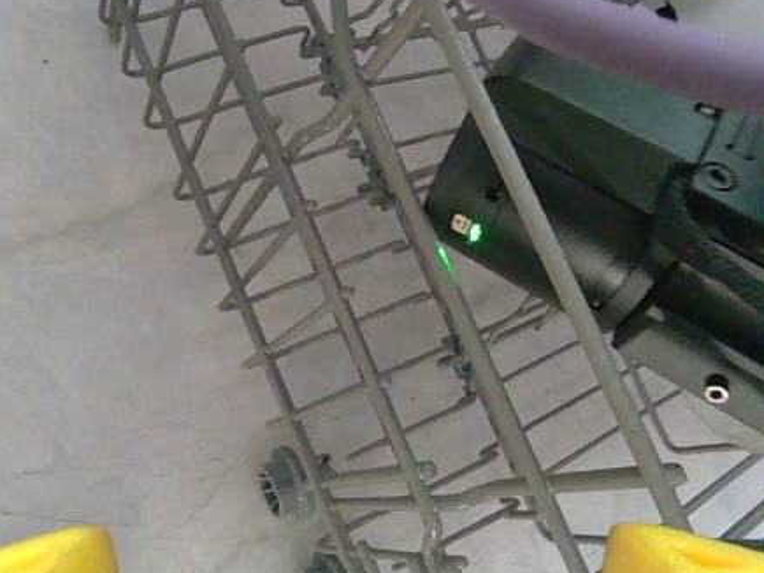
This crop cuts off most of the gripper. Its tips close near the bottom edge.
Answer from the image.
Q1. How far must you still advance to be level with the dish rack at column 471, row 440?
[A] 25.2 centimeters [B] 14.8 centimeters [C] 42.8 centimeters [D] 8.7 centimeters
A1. [A]

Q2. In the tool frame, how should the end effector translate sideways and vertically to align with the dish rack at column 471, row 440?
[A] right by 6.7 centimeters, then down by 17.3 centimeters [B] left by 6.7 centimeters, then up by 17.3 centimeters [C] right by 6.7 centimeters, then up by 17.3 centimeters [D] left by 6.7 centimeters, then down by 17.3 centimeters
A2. [A]

